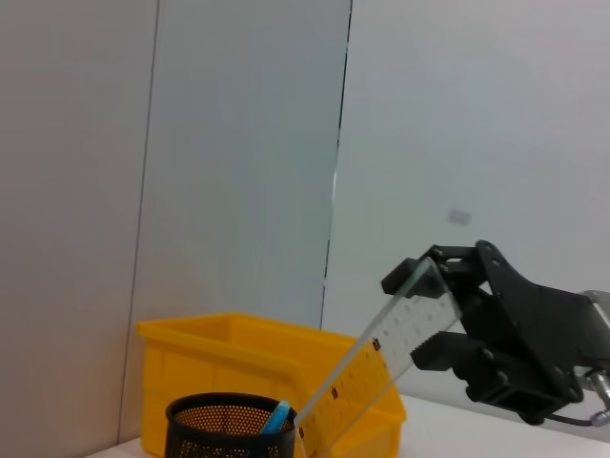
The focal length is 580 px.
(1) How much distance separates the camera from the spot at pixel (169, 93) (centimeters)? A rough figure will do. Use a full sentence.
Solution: The spot at pixel (169, 93) sits 60 centimeters from the camera.
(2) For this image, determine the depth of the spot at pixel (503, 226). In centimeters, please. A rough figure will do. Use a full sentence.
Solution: The distance between the lens and the spot at pixel (503, 226) is 81 centimeters.
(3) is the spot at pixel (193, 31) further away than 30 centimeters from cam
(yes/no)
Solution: yes
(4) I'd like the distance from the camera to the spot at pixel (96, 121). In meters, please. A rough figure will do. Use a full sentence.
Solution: From the viewpoint of this photo, the spot at pixel (96, 121) is 0.52 meters away.
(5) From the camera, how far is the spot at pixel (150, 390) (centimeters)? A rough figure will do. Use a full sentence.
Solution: Seen from the camera, the spot at pixel (150, 390) lies at a depth of 54 centimeters.
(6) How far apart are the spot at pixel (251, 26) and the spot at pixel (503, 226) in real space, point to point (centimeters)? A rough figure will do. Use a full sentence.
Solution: The distance of the spot at pixel (251, 26) from the spot at pixel (503, 226) is about 43 centimeters.
